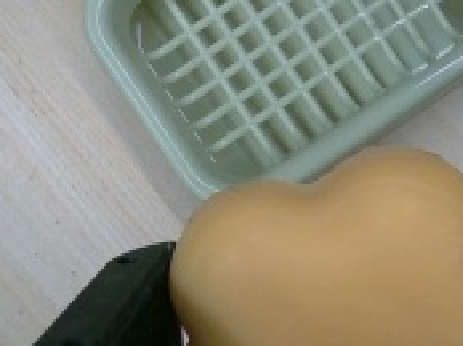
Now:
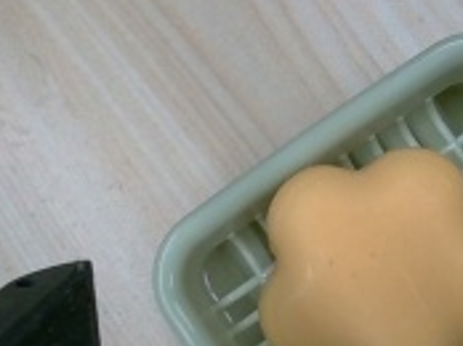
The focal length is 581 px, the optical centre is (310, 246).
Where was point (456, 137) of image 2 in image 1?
out of view
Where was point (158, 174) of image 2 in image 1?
out of view
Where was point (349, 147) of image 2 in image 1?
out of view
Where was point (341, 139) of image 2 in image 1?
out of view
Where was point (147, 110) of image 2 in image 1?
out of view
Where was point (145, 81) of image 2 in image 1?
out of view
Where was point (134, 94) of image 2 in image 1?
out of view
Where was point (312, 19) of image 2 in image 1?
out of view
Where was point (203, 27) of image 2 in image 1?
out of view
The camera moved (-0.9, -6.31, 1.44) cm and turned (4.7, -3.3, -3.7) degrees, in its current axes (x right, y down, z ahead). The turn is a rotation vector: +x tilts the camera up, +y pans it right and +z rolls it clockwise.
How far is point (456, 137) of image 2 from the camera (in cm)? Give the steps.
Match in image 1: out of view, so can't triangulate
Estimated depth ≈ 17.1 cm
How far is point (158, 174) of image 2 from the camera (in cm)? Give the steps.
Match in image 1: out of view, so can't triangulate
Estimated depth ≈ 19.3 cm
